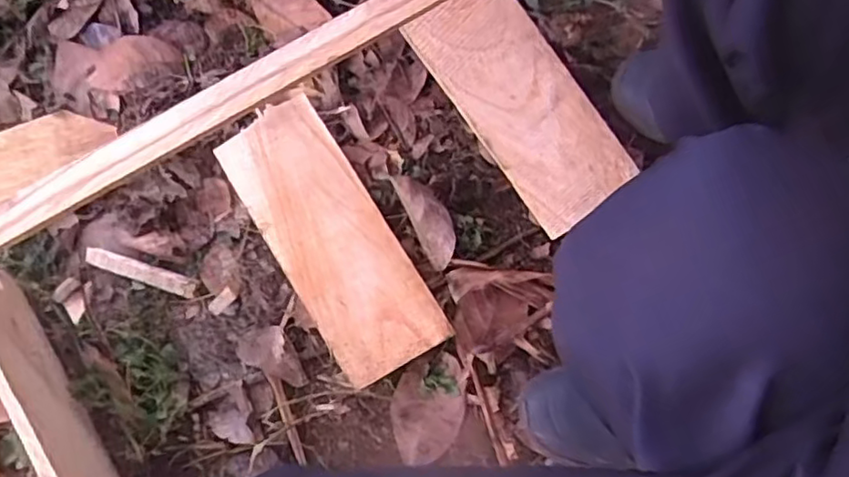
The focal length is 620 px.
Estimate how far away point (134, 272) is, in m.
0.657
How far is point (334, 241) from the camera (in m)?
0.659
